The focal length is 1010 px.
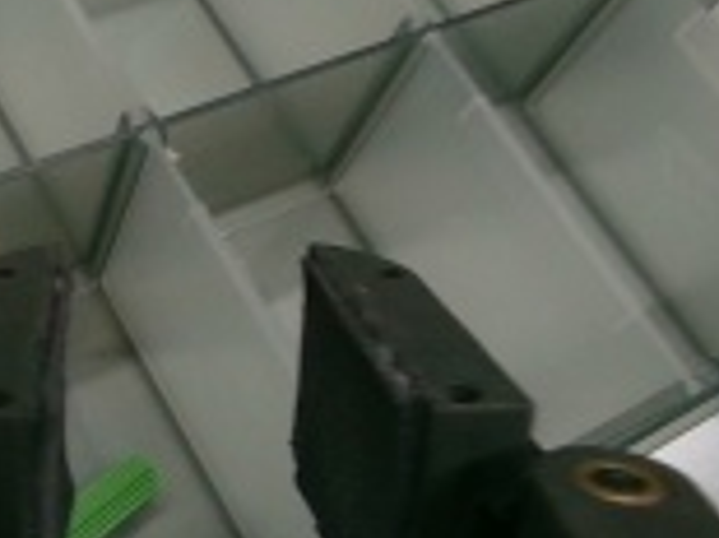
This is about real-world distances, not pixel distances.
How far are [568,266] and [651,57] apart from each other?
0.056 metres

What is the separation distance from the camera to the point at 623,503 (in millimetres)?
73

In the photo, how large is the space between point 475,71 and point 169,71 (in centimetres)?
5.4

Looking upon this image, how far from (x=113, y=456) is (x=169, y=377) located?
0.015 meters

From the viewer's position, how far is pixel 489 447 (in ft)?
0.258

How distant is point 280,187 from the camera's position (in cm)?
18.0

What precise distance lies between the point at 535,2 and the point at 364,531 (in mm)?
111

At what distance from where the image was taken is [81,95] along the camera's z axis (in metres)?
0.141

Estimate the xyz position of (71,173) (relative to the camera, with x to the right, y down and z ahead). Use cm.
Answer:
(-3.7, -1.3, 12.8)

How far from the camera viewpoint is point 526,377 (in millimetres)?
165

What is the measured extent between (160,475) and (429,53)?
0.074 meters

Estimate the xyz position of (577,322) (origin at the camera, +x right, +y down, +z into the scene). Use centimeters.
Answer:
(2.9, 0.8, 15.2)

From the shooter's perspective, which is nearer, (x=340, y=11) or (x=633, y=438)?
(x=633, y=438)

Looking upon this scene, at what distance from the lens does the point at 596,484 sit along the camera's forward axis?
0.249ft

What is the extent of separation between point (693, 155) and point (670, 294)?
0.028 meters

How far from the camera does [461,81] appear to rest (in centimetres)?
15.3

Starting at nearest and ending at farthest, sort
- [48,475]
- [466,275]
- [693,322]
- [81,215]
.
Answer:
1. [48,475]
2. [81,215]
3. [466,275]
4. [693,322]

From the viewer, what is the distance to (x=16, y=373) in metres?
0.077

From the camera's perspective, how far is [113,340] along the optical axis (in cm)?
15.7

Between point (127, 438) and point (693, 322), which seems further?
point (693, 322)

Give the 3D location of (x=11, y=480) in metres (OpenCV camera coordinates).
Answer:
(-0.026, 0.016, 0.072)

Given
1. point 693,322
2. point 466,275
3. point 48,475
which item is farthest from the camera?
point 693,322

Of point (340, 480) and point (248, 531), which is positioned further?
point (248, 531)
